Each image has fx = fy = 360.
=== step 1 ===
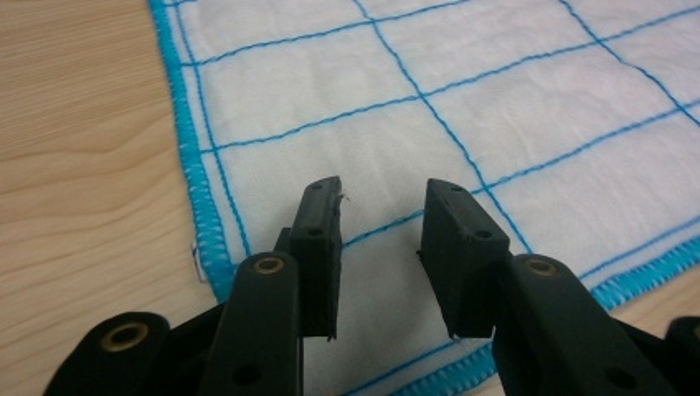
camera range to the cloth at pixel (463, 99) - 15 cm
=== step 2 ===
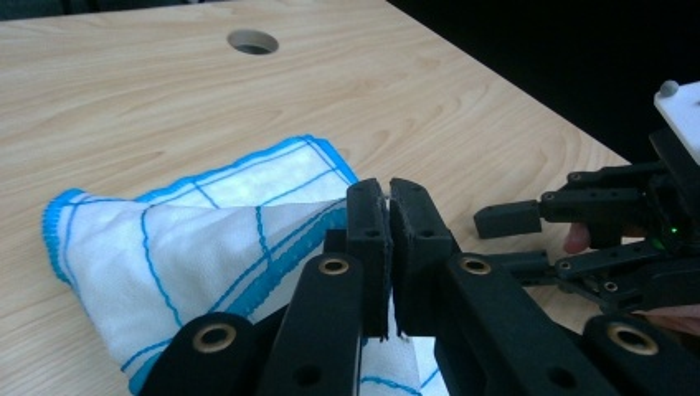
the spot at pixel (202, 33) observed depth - 34 cm
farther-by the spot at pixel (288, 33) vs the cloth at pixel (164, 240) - 22 cm
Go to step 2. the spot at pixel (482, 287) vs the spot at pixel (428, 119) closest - the spot at pixel (482, 287)
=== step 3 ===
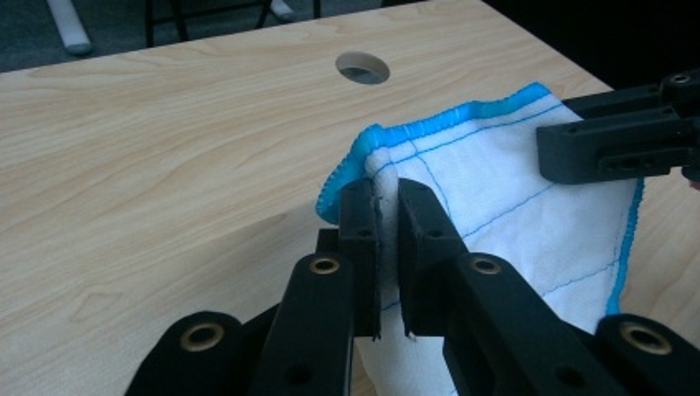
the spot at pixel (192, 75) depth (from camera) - 28 cm
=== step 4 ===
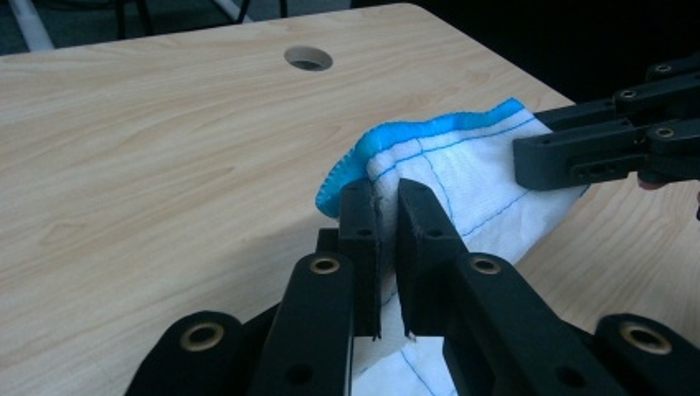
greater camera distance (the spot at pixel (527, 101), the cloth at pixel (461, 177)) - the spot at pixel (527, 101)
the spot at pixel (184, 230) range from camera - 21 cm
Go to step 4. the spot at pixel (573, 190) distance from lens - 16 cm
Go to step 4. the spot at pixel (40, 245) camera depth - 19 cm
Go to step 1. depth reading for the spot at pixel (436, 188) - 9 cm
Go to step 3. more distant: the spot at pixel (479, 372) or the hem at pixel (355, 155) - the hem at pixel (355, 155)
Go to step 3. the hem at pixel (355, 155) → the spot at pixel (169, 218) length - 14 cm
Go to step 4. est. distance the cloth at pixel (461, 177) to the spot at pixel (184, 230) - 17 cm
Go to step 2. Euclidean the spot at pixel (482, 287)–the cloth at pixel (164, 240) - 15 cm
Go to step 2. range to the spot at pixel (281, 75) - 33 cm
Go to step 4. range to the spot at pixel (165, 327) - 17 cm
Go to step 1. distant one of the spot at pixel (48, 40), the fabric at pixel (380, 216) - the spot at pixel (48, 40)
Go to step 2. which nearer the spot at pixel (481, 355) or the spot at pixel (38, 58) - the spot at pixel (481, 355)
